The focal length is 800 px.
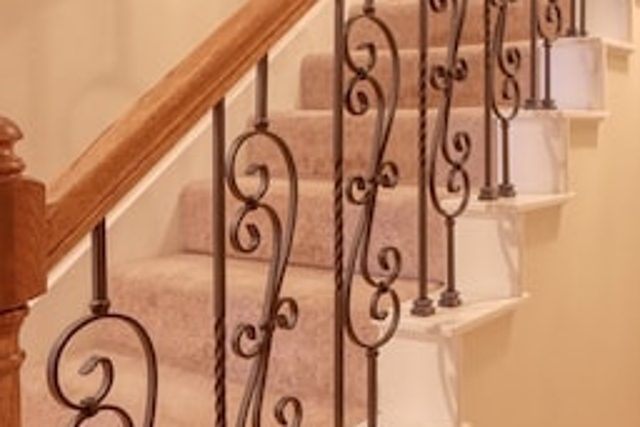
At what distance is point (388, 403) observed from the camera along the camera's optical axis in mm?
1669

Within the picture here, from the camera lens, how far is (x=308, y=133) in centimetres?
239

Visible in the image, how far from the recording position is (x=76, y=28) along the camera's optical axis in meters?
2.19

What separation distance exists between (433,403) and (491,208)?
434 millimetres

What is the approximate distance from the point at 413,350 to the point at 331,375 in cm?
21

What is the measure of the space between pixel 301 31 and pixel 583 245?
1.30 meters

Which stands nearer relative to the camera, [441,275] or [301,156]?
[441,275]

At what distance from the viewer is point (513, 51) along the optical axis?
200 centimetres

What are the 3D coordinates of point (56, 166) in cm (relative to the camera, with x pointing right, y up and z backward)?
(-66, 13, -219)

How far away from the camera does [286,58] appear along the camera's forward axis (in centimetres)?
276

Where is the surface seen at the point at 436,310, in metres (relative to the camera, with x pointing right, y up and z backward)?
(0.25, -0.20, -1.67)

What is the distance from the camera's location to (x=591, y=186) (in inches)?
83.4

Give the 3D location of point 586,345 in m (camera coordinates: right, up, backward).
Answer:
(0.75, -0.37, -2.19)

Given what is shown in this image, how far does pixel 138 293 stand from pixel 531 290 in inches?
38.5

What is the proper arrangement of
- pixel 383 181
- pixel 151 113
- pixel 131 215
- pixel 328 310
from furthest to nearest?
pixel 131 215, pixel 328 310, pixel 383 181, pixel 151 113

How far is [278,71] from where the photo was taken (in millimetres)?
2729

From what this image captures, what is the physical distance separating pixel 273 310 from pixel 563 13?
1.46 metres

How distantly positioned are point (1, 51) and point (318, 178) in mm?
872

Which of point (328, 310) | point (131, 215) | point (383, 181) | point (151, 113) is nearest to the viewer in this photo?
point (151, 113)

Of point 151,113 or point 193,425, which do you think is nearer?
point 151,113

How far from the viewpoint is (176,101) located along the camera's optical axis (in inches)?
41.4

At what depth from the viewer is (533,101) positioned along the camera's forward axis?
6.37ft

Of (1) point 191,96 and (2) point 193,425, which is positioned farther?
(2) point 193,425
